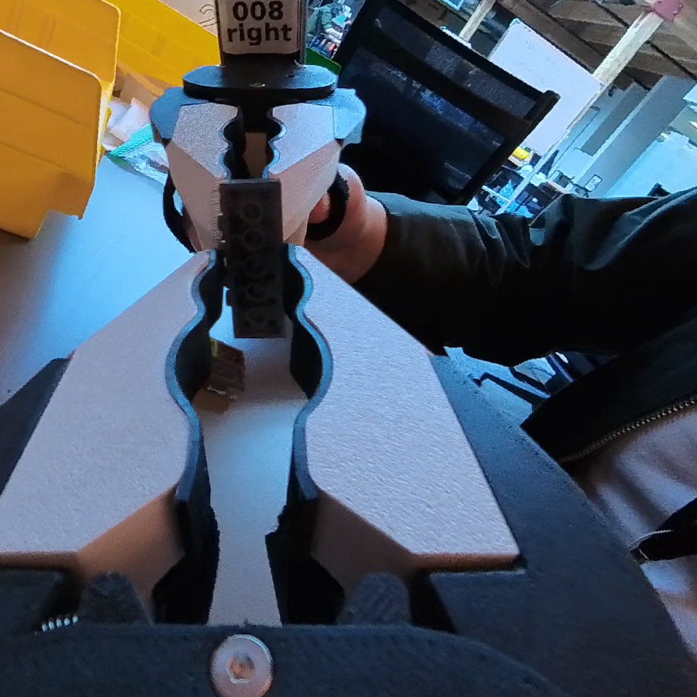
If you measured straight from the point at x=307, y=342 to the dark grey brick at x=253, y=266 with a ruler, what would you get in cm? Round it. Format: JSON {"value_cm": 5}
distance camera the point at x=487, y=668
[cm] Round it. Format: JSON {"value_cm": 6}
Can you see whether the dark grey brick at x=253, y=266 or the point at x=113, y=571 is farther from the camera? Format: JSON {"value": "dark grey brick at x=253, y=266"}
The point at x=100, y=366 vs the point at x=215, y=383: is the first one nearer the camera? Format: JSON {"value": true}
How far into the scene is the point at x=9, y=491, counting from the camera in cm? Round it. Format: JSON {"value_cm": 7}
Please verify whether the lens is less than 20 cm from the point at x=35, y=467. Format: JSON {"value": true}
